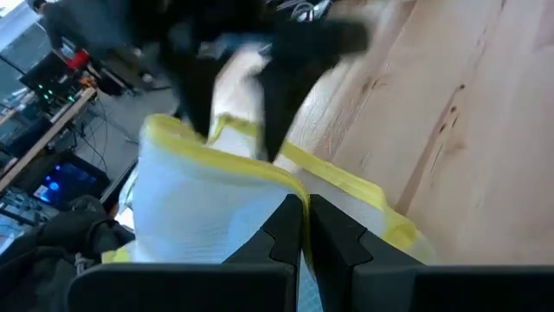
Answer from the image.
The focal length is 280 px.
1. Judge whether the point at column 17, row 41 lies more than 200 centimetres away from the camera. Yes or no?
yes
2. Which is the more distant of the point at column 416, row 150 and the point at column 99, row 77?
the point at column 99, row 77
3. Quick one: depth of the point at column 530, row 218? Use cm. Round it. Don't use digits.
seventeen centimetres
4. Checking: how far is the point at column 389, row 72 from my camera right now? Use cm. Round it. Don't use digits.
thirty-one centimetres
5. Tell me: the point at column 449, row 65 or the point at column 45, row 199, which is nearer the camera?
the point at column 449, row 65
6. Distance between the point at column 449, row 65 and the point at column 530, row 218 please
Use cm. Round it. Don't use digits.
sixteen centimetres
